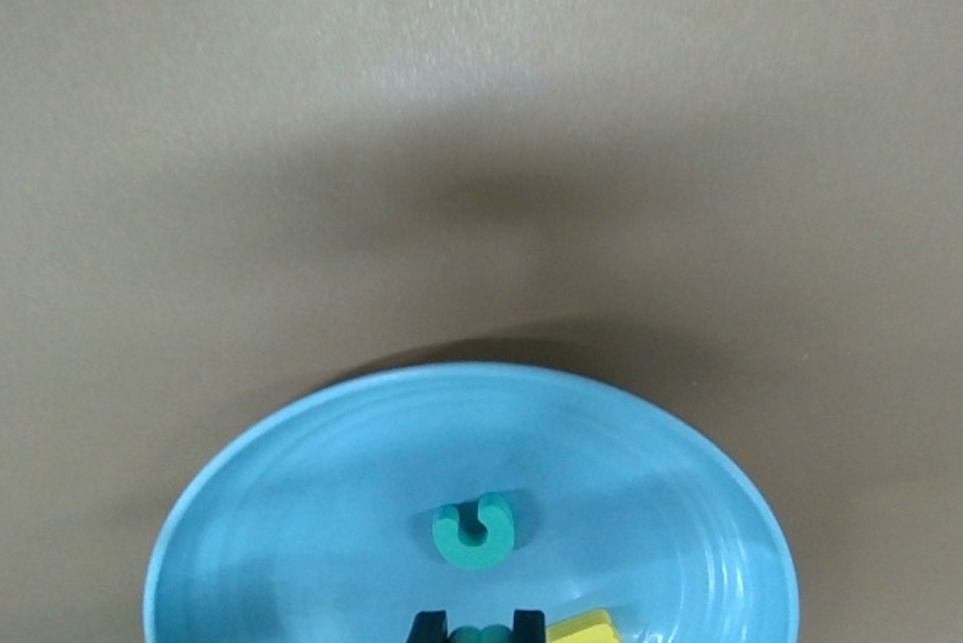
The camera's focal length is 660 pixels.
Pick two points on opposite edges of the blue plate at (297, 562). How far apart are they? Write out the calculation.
Physical span ≈ 17.4 cm
Edges: (157, 542), (788, 553)
Apparent span = sqrt((788 - 157)^2 + (553 - 542)^2) = 631 px
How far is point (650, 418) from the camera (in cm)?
16.9
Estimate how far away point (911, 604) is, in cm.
23.2
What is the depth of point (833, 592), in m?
0.228
